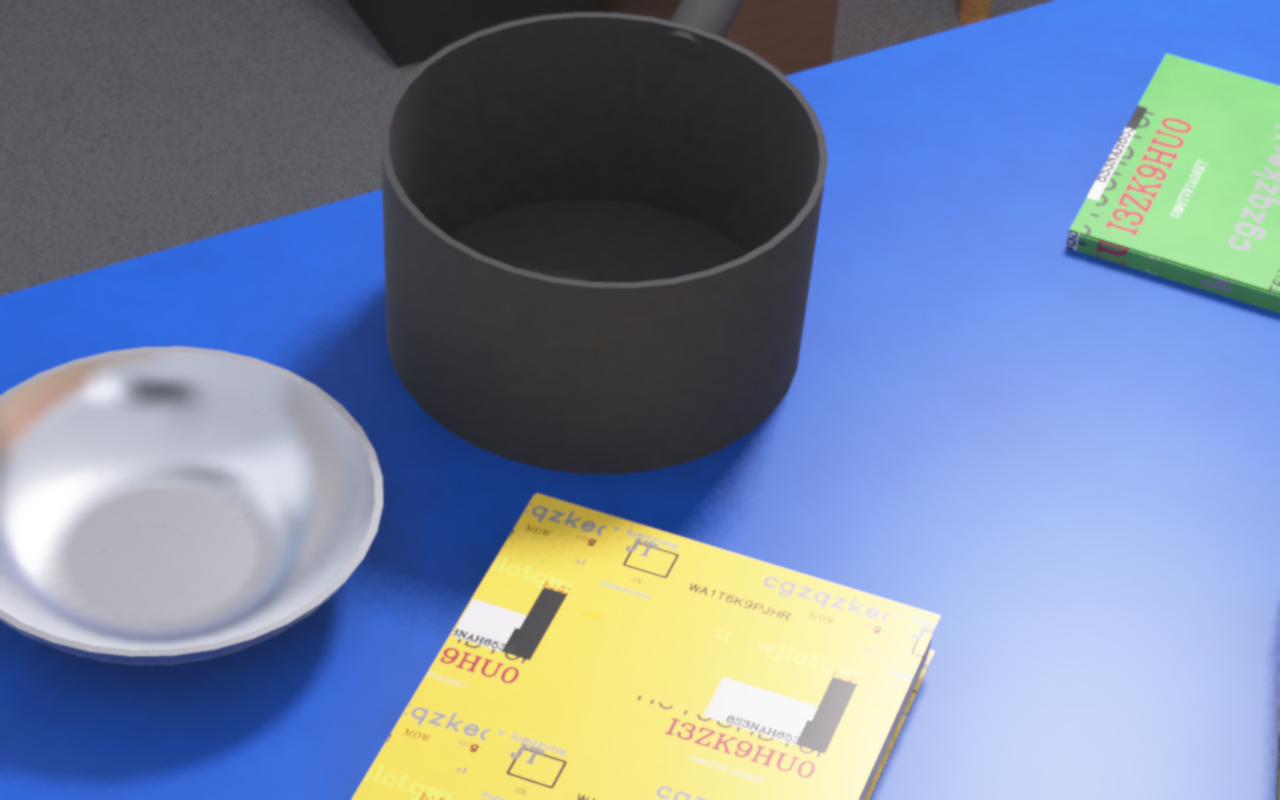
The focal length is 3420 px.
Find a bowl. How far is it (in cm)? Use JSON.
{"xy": [176, 503], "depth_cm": 127.0}
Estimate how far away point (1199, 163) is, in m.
1.448
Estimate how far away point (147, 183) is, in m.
2.875
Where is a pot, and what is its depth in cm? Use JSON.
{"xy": [600, 200], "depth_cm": 141.6}
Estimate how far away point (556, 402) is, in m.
1.275
